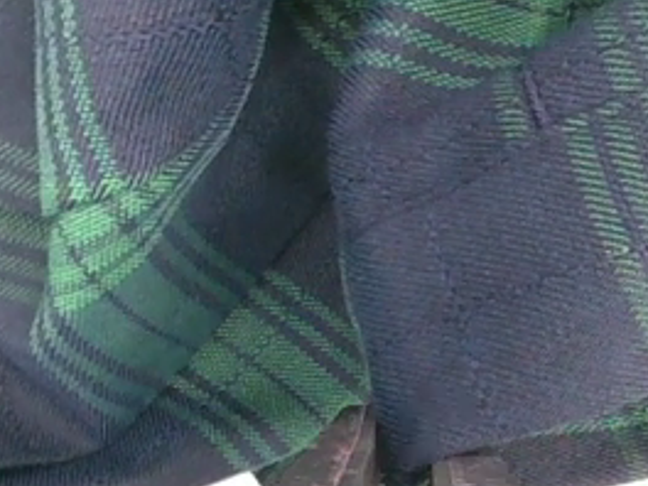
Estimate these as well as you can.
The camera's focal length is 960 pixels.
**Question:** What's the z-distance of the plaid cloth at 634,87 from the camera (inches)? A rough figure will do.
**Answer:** 5 in or so.

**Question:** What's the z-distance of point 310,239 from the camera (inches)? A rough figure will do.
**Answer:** 7 in or so.

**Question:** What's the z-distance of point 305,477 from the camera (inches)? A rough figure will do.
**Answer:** 4 in or so.

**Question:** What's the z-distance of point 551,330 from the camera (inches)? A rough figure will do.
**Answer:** 5 in or so.

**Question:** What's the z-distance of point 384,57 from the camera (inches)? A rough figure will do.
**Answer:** 6 in or so.

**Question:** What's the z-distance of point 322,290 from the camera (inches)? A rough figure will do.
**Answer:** 7 in or so.

